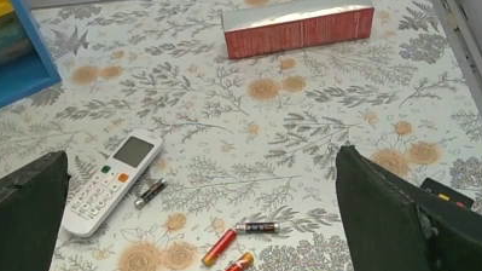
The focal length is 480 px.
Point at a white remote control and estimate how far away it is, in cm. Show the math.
Location: (97, 199)
Endpoints: (70, 231), (152, 134)
Size in pixels = √((152 − 70)² + (231 − 134)²) = 127 px
Physical size ≈ 14.1 cm
Distance from the camera = focal length × physical size / size in pixels = 480 × 14.1 / 127 = 53.3 cm
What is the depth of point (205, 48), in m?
0.685
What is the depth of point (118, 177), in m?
0.525
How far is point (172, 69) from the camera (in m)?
0.667
